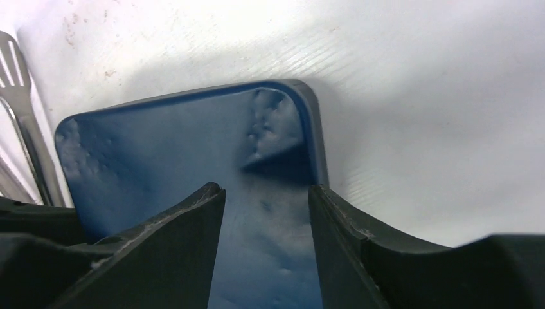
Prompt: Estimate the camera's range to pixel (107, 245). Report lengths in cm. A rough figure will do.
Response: 7 cm

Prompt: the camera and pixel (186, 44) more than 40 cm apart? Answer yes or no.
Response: no

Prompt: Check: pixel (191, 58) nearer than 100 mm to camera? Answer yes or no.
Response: no

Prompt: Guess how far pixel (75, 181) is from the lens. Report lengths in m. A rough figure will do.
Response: 0.21 m

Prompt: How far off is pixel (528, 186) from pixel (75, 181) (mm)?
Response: 306 mm

